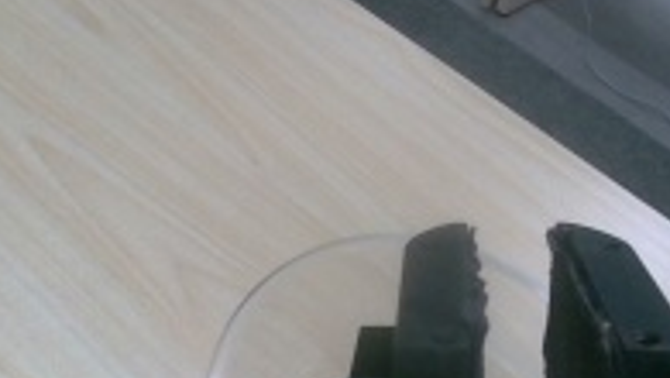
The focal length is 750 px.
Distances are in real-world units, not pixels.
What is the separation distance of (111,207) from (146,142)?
0.108 feet

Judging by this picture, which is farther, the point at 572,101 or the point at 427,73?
the point at 572,101

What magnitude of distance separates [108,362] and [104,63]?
13.3 centimetres

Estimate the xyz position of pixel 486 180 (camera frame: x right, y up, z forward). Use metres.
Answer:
(0.062, 0.003, 0.298)

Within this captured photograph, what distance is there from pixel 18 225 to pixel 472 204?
156mm

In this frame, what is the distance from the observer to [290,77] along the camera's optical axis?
32.1 cm

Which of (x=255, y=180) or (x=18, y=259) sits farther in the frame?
(x=255, y=180)

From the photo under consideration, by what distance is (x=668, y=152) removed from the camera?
55.09 inches

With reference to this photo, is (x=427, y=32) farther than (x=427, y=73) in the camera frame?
Yes

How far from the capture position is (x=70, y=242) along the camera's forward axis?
0.245m

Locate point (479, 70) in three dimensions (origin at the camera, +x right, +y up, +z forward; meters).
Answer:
(0.289, 0.235, 1.472)

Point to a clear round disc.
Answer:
[283, 352]

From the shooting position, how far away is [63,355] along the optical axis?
0.218 metres

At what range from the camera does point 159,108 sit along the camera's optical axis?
11.56 inches

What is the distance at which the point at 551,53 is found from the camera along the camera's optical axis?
5.100 feet

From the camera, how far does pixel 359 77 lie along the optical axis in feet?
1.081

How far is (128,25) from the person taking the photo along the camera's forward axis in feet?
1.065

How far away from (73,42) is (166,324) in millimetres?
137
